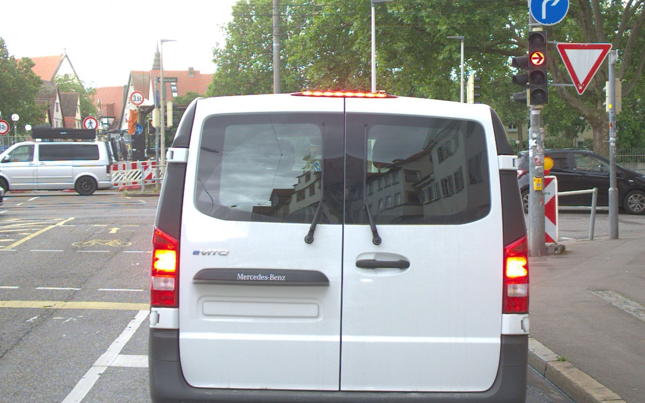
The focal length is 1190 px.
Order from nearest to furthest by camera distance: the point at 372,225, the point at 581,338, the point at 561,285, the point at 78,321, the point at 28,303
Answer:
the point at 372,225, the point at 581,338, the point at 78,321, the point at 28,303, the point at 561,285

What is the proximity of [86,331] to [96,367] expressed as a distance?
1.84 metres

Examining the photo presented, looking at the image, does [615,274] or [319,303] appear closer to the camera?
[319,303]

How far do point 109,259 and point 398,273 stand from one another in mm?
11939

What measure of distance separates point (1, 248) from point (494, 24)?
2754 cm

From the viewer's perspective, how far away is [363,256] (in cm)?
543

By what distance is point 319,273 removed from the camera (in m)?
5.46

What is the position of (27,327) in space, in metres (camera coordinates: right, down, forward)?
(-2.68, 1.13, 10.79)

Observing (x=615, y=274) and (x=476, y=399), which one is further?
(x=615, y=274)

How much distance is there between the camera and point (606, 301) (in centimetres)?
1256

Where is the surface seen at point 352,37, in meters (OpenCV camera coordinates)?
(1.22, -6.68, 48.77)

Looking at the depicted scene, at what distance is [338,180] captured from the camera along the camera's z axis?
5.41 meters

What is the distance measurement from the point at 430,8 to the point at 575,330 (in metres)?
39.9

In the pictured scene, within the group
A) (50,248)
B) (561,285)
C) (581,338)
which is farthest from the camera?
(50,248)

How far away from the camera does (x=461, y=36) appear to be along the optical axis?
41.7 m

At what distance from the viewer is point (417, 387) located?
17.9 ft

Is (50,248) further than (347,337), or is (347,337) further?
(50,248)

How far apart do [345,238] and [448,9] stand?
37.1 meters

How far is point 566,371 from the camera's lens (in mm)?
8319

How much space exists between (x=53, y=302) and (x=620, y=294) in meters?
6.17

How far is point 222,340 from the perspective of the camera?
5.46 m

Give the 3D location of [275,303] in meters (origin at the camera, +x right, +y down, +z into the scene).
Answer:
(-0.21, 0.47, 5.45)

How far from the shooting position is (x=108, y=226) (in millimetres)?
23381
